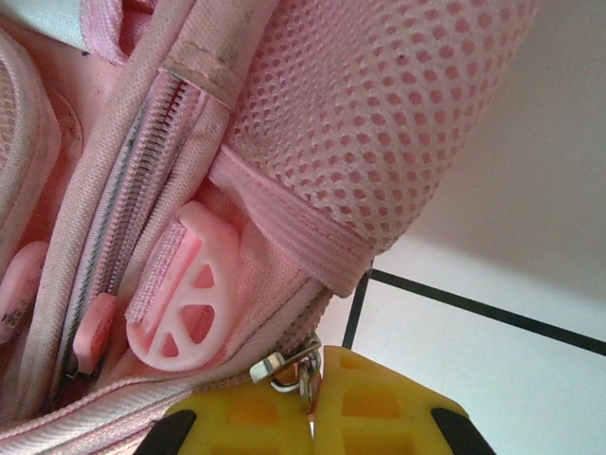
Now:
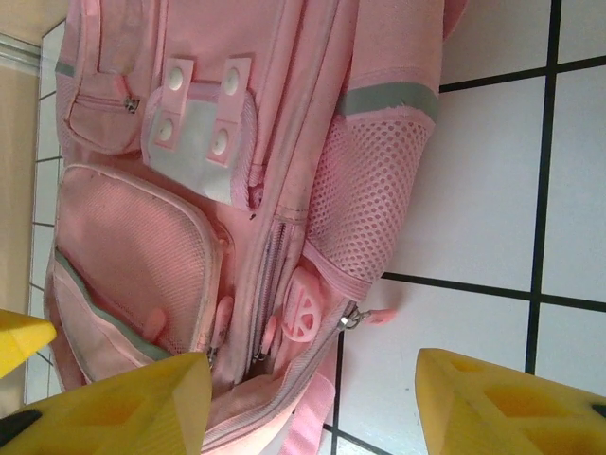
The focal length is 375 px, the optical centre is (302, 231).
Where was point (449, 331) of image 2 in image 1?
[546, 404]
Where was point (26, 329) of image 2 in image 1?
out of view
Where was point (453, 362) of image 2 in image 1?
on the gripper
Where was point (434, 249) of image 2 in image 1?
[550, 270]
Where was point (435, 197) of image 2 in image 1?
[574, 181]
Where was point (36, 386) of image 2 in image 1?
out of view
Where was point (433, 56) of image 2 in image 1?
out of view
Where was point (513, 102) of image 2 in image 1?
out of view
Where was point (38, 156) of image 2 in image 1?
out of view
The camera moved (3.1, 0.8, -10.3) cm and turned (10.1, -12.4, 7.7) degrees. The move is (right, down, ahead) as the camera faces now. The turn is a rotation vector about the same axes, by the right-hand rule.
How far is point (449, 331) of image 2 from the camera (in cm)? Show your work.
In image 1: (546, 404)
Lens distortion: small
With the camera's turn undone = (546, 404) rotated by (-10.1, 12.4, -7.7) degrees = (759, 489)
Disparity in x = 759 - 449 = 310 px
Pixels from centre = 759 - 302 = 457 px
Depth = (focal length * move right - pixels from centre * move ahead) / disparity = (375 * 3.1 - 457 * (-10.3)) / 310 = (1162.5 - (-4707.1)) / 310 = 5869.6 / 310 = 18.9 cm
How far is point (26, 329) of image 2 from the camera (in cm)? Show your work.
In image 1: out of view, so can't triangulate
Estimated depth ≈ 22.7 cm
